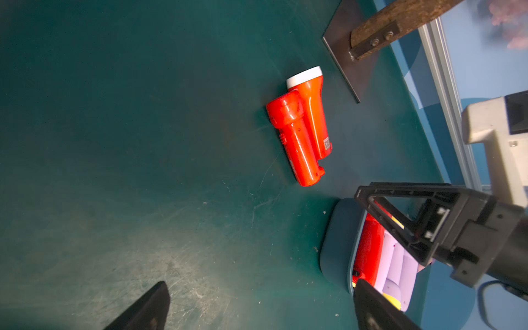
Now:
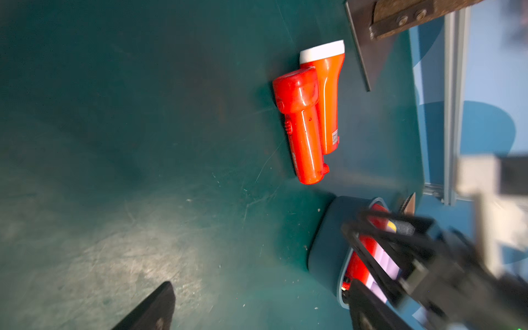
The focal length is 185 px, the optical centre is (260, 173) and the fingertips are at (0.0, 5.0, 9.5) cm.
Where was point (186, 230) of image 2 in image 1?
[204, 227]
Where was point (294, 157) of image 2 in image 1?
[292, 163]
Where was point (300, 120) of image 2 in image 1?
[291, 131]
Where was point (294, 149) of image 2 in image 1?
[291, 157]
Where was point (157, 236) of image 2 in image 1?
[181, 232]
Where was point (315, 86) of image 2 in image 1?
[299, 103]
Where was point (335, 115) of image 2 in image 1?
[324, 125]
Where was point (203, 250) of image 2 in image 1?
[219, 246]
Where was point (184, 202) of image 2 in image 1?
[201, 204]
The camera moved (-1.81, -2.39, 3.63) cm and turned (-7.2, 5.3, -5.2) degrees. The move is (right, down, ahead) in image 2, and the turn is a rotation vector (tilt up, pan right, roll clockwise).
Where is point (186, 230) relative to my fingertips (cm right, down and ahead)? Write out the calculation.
Match in image 1: (204, 227)
Lens distortion: small
Without the rotation = (204, 227) rotated by (7.2, -5.3, 5.2) degrees = (183, 198)
Disparity in y = 198 - 230 = -32 px
Pixels from centre = 198 - 173 = 25 px
Depth = (focal length * move down - pixels from centre * move ahead) / disparity = (185 * (-2.39) - 25 * 3.63) / (-32) = (-442.15 - 90.75) / (-32) = -532.9 / (-32) = 16.7 cm
Right of the camera ~ -6.7 cm
Down from the camera ~ 4.7 cm
Offset = (right, down, depth) - fingertips = (-6.7, 4.7, 16.7) - (0.0, 5.0, 9.5) = (-6.7, -0.3, 7.2) cm
Between the fingers? no
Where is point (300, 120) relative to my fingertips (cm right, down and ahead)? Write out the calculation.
Match in image 1: (291, 131)
Lens distortion: small
Without the rotation = (291, 131) rotated by (7.2, -5.3, 5.2) degrees = (279, 109)
Disparity in x = 279 - 300 = -21 px
Pixels from centre = 279 - 260 = 19 px
Depth = (focal length * move right - pixels from centre * move ahead) / disparity = (185 * (-1.81) - 19 * 3.63) / (-21) = (-334.85 - 68.97) / (-21) = -403.82 / (-21) = 19.2 cm
Right of the camera ~ 4.2 cm
Down from the camera ~ -5.3 cm
Offset = (right, down, depth) - fingertips = (4.2, -5.3, 19.2) - (0.0, 5.0, 9.5) = (4.2, -10.3, 9.7) cm
Between the fingers? no
